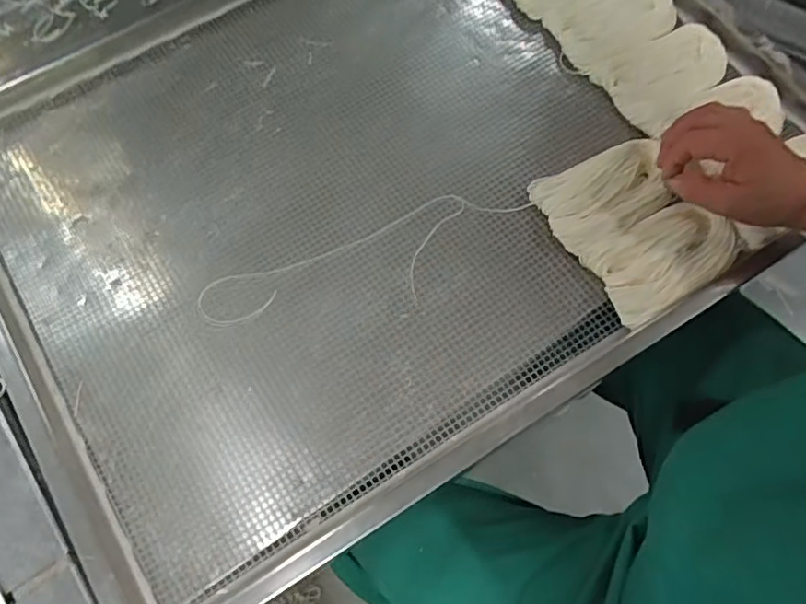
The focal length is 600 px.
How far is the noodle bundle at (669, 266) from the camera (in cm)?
55.9
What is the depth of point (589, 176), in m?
0.576
